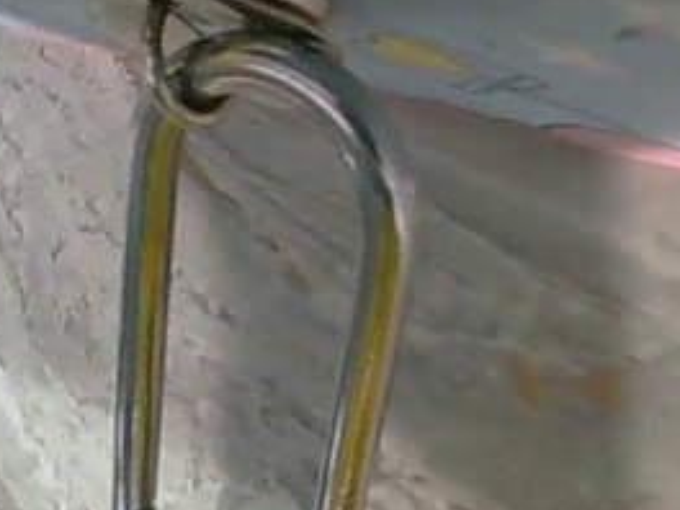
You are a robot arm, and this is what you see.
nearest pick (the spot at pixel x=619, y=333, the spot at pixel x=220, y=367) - the spot at pixel x=619, y=333
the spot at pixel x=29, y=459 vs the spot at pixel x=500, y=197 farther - the spot at pixel x=29, y=459
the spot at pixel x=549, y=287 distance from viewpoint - 4.0 inches
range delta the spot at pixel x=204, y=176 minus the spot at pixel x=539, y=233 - 1.0 inches
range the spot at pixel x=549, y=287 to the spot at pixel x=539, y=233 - 0.2 inches
